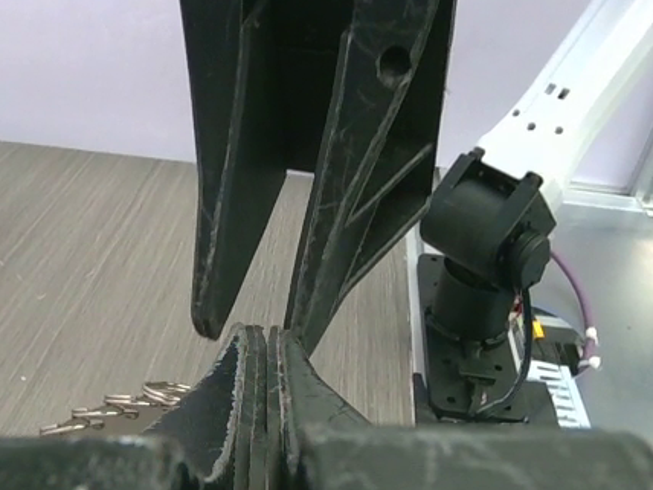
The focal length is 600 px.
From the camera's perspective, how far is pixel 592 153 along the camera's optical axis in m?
0.742

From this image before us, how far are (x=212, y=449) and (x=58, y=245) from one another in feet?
1.799

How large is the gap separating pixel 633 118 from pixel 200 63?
2.228 feet

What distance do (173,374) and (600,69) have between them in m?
0.368

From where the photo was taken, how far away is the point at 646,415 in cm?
45.9

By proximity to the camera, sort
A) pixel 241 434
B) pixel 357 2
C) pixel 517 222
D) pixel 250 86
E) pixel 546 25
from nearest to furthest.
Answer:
pixel 241 434, pixel 357 2, pixel 250 86, pixel 517 222, pixel 546 25

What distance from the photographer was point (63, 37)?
69.3cm

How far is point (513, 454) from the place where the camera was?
0.113 feet

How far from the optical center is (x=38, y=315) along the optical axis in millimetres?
478

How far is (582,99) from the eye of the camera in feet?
1.367

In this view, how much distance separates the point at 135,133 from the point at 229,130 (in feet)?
2.084

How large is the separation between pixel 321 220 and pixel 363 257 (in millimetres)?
35

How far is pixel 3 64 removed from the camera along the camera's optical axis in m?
0.717

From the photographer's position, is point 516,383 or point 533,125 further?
point 516,383

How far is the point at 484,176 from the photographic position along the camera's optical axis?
16.95 inches

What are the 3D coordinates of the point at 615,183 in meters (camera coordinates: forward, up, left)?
(0.758, 0.074, -0.351)

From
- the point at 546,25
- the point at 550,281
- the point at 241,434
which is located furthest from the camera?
the point at 546,25

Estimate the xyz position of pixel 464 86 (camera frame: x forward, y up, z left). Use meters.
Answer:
(0.715, 0.183, -0.159)

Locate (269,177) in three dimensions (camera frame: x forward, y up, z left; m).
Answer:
(0.198, 0.022, 0.019)

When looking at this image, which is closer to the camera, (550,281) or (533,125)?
(533,125)

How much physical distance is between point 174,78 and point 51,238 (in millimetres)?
254

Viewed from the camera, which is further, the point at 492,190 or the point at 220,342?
the point at 220,342

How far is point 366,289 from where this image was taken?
555 mm
